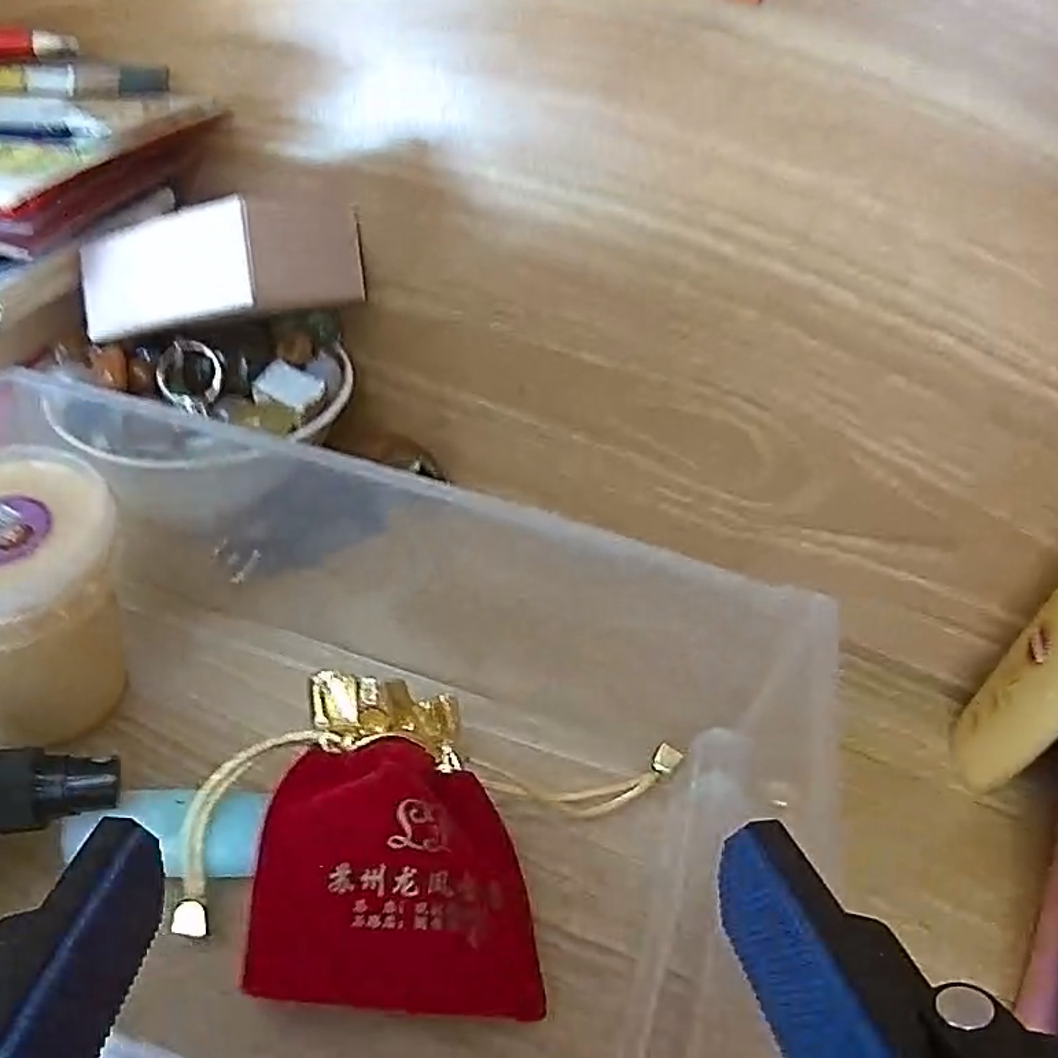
Operator: Quick one: is the red velvet pouch at [384, 889] under 3.3 cm wide?
Robot: no
Operator: How far apart, point to point, are the red velvet pouch at [384, 889] and the pale mint tube at [232, 833]?
Robot: about 4.2 cm
Operator: Give me the depth of the pale mint tube at [232, 833].
Robot: about 20.4 cm
